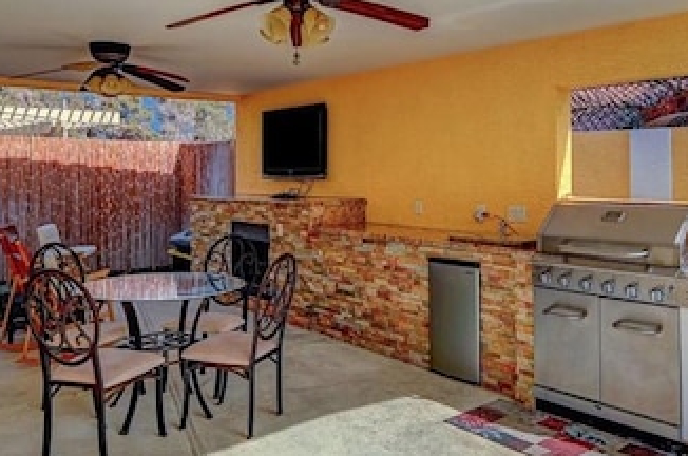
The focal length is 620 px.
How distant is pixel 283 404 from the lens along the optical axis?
4.06 m

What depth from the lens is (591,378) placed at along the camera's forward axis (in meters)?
3.60

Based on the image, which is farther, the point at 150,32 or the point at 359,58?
the point at 359,58

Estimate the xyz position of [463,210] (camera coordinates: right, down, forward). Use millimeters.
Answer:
(1027, -168, 5244)

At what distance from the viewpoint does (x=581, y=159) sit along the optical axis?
7.67m

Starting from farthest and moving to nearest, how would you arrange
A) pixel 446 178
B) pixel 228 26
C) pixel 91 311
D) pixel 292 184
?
pixel 292 184
pixel 446 178
pixel 228 26
pixel 91 311

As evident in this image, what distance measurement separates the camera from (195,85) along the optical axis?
7182 millimetres

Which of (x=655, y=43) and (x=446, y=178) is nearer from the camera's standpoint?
(x=655, y=43)

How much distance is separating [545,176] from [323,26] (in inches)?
91.1

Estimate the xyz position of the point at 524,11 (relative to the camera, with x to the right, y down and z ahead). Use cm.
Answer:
(114, -137, 376)

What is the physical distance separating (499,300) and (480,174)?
1293mm

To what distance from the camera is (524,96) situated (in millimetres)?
4648

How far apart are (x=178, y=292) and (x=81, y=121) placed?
6.58m

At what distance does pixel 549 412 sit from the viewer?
3.87 m

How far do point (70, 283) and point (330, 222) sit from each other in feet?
9.26

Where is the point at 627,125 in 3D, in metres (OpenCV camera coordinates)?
(3.41, -1.24, 7.16)

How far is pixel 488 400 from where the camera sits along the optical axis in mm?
4086

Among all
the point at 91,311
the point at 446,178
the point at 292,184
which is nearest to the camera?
the point at 91,311

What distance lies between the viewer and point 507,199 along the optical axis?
15.8 ft

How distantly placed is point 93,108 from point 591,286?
9.01m

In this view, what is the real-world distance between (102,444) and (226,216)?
162 inches

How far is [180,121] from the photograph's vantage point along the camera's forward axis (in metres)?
19.2
